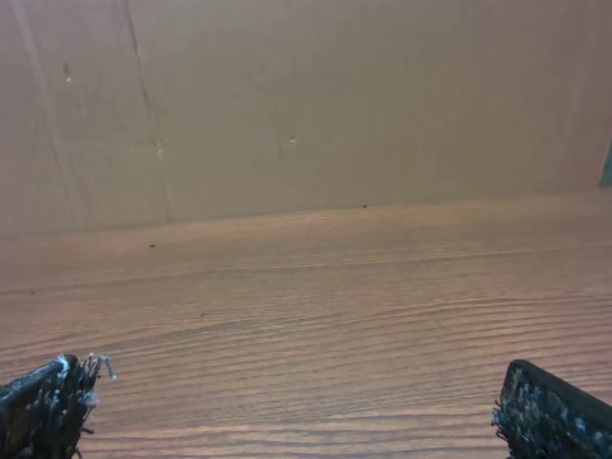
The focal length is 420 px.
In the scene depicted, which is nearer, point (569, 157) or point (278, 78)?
point (278, 78)

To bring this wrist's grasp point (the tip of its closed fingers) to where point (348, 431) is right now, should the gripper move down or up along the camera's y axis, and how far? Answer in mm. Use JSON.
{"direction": "down", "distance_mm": 107}

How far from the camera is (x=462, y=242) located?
51.6 cm

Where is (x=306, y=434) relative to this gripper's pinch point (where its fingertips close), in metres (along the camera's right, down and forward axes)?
(0.001, 0.109, 0.195)

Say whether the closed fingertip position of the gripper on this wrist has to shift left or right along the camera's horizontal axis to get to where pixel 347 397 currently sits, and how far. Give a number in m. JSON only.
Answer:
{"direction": "right", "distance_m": 0.033}

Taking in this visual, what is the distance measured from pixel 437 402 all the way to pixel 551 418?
0.252 meters

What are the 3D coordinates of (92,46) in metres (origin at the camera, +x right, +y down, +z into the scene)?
(-0.281, -0.241, 0.536)

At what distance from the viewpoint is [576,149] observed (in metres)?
0.620

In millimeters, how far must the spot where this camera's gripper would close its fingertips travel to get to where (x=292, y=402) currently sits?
241

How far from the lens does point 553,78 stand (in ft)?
1.892

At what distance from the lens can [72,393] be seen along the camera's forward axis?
0.291ft

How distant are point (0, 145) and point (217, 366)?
1.604ft

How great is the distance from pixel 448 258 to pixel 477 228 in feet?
0.304

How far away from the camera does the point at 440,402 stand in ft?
1.002

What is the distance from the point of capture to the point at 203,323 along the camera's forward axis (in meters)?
0.410

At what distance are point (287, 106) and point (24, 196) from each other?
41.8 cm

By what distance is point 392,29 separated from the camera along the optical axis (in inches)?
21.32

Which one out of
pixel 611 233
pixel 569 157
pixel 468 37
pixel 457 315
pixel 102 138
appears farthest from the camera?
pixel 569 157

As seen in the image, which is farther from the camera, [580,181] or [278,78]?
[580,181]

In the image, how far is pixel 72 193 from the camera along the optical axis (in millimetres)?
615

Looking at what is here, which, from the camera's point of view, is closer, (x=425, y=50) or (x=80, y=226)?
(x=425, y=50)

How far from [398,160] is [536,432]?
55.9 cm

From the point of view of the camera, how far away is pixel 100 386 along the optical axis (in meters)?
0.342

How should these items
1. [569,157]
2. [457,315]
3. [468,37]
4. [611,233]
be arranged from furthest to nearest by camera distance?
[569,157], [468,37], [611,233], [457,315]

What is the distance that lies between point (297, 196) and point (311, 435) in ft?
1.293

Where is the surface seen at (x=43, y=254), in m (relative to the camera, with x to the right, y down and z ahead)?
(-0.366, 0.035, 0.571)

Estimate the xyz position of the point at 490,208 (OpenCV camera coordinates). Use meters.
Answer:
(0.269, -0.031, 0.604)
